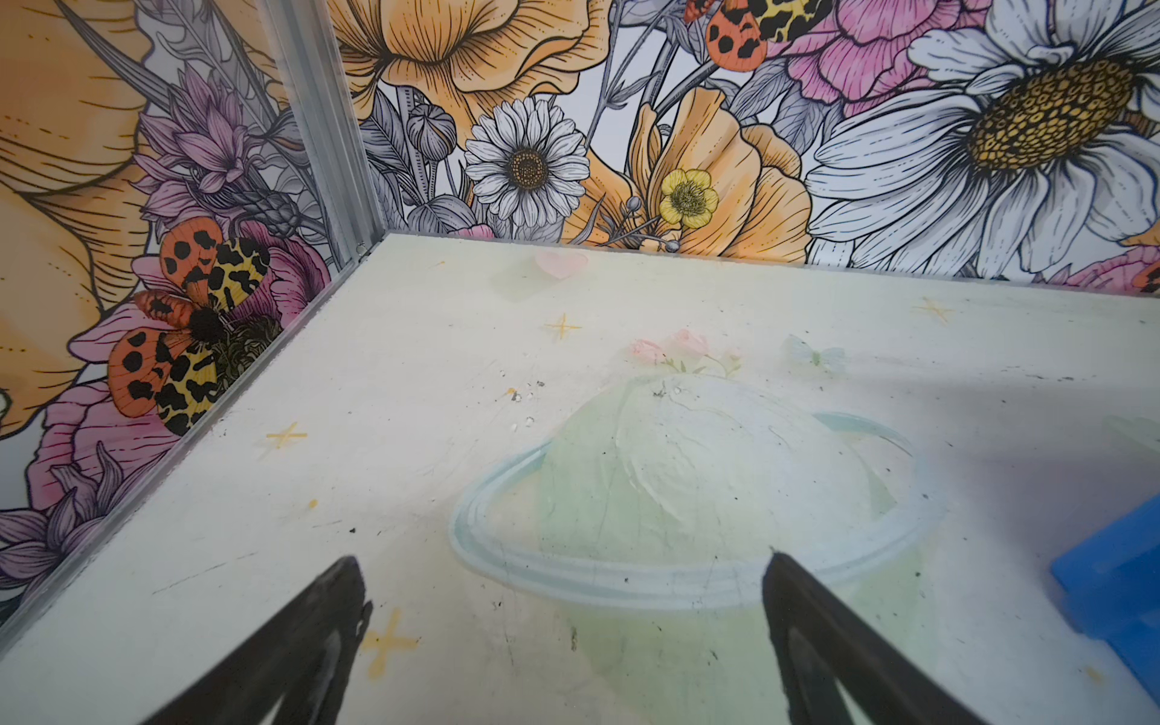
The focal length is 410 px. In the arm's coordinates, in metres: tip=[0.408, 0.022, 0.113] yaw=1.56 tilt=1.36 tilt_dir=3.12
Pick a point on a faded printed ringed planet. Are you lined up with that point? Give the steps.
Faded printed ringed planet: pixel (690, 490)
Going straight down, the gripper lands at: (557, 709)
Gap right in the picture ~ 0.075 m
Gap up in the picture ~ 0.090 m
Picture right, in the arm's axes = (cos(yaw), sin(yaw)) = (cos(1.56), sin(1.56)) = (0.011, 1.000)
Picture up, in the arm's axes = (-sin(yaw), cos(yaw)) = (-1.000, 0.011)
Move = gap right * picture right + gap up * picture up = 0.075 * (0.011, 1.000) + 0.090 * (-1.000, 0.011) = (-0.089, 0.076) m
Target = tip + move = (0.408, 0.022) + (-0.089, 0.076) = (0.319, 0.098) m
Length of the move = sqrt((-0.089)**2 + 0.076**2) = 0.117 m
Lined up (within 0.02 m)? 0.117 >= 0.02, so no
